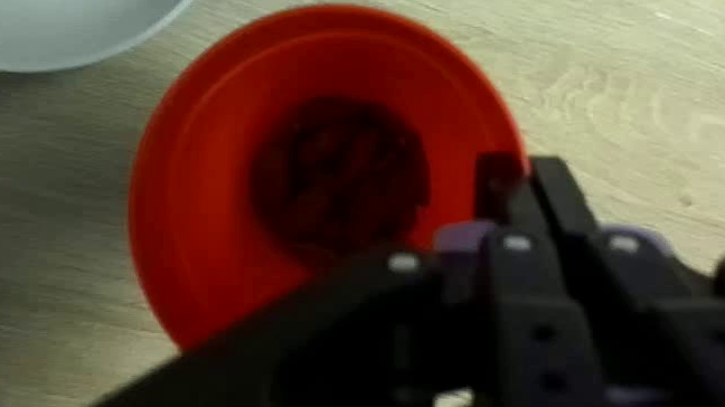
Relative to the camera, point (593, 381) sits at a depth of 91 mm.
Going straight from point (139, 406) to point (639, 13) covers 380 mm.
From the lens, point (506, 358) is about 95 mm away.
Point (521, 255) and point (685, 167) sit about 379 mm from each other.
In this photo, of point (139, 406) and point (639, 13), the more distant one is point (639, 13).
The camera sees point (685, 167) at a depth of 467 mm.
